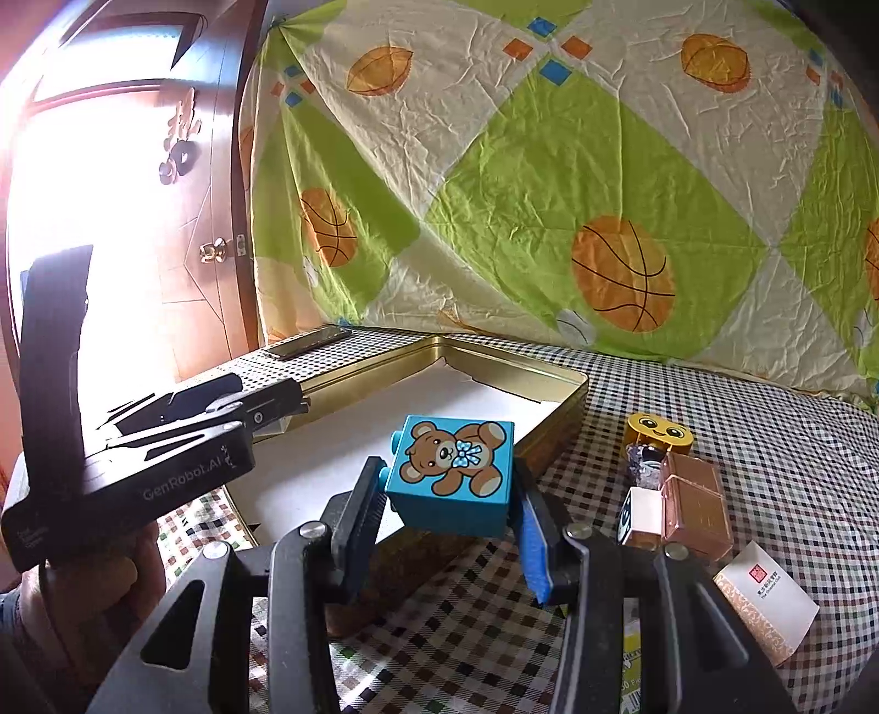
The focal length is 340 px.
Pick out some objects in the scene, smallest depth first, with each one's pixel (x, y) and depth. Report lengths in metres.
brown plastic case: [695, 515], 0.130 m
gold metal tray: [404, 560], 0.142 m
small white box: [640, 525], 0.148 m
clear plastic wrapper: [644, 461], 0.203 m
black smartphone: [289, 348], 0.534 m

